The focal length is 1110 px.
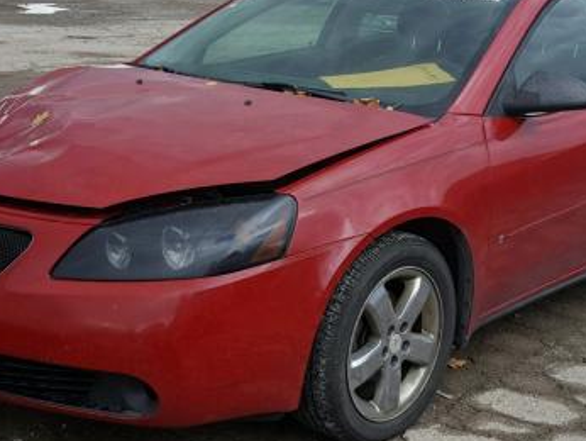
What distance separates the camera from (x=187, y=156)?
3.32 metres

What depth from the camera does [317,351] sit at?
131 inches

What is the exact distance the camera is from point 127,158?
131 inches

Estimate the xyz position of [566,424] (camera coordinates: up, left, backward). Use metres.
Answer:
(-0.71, -0.95, -3.89)

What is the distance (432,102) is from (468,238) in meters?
0.49

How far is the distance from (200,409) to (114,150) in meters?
0.84

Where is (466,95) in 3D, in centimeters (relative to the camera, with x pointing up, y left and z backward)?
(44, -61, -390)

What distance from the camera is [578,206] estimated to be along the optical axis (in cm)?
433

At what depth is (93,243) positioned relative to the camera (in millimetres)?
3103

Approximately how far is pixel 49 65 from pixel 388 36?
33.0 feet

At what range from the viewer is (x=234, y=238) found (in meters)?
3.13

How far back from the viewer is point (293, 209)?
10.5 feet

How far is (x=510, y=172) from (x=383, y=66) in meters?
0.62

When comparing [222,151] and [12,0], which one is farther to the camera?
[12,0]

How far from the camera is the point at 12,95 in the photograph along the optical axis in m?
4.34

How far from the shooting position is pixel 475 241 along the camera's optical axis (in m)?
3.82

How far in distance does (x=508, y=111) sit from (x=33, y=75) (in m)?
9.58

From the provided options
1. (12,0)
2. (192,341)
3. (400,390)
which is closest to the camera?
(192,341)

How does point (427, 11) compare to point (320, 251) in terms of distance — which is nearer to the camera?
point (320, 251)

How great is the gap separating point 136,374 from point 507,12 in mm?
2057

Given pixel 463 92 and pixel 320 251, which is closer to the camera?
pixel 320 251

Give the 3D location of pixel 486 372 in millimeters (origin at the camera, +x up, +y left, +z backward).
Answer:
(-589, -754, -4332)

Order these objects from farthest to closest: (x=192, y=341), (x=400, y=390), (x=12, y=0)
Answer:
(x=12, y=0)
(x=400, y=390)
(x=192, y=341)
